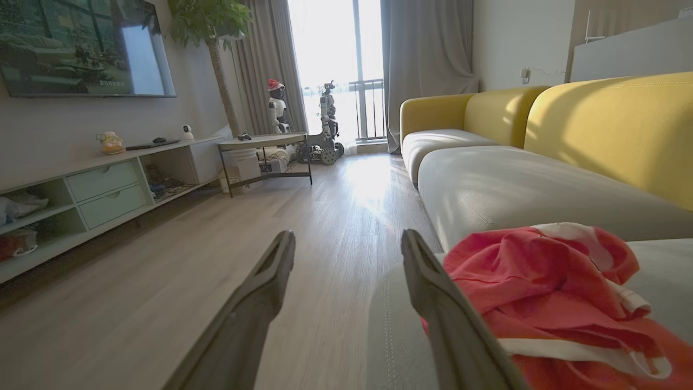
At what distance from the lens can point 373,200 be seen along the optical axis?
1.885 m

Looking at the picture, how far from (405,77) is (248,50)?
6.668 ft

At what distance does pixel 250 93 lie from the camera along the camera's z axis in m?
3.538

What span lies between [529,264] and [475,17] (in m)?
3.790

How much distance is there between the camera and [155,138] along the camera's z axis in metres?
2.171

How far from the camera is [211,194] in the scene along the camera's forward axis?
2480mm

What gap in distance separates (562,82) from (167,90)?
291.2 centimetres

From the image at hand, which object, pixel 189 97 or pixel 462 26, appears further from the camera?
pixel 462 26

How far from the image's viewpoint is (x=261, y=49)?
135.95 inches

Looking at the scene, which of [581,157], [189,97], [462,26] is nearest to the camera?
[581,157]

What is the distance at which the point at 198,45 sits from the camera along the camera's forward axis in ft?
8.597

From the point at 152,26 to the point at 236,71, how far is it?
127.6 centimetres

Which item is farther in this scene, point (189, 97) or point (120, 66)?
point (189, 97)

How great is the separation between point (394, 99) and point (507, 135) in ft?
6.585

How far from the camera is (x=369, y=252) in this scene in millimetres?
1222

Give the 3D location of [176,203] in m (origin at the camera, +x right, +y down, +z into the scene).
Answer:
(-1.461, 0.084, 2.315)

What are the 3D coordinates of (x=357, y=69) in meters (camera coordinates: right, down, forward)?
(0.165, -1.711, 3.686)

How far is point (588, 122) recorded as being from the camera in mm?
983

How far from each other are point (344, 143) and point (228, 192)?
74.66 inches

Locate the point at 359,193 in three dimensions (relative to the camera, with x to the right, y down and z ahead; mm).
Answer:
(105, -4, 2068)

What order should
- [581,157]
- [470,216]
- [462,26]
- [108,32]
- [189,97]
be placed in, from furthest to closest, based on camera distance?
[462,26]
[189,97]
[108,32]
[581,157]
[470,216]

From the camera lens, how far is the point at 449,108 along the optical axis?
258.3 centimetres
